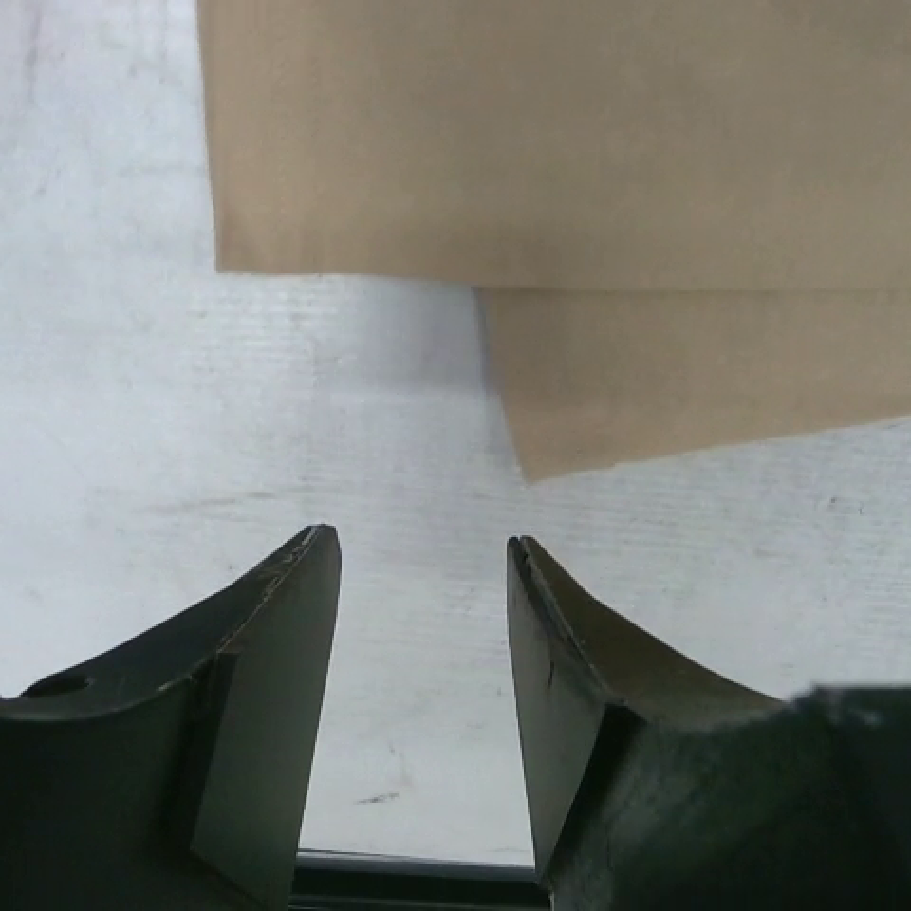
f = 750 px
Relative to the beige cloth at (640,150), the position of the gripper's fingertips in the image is lower.
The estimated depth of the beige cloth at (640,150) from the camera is 16 centimeters.
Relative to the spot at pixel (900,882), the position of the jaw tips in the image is higher.
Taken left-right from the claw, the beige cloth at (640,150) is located 5 centimeters to the right.
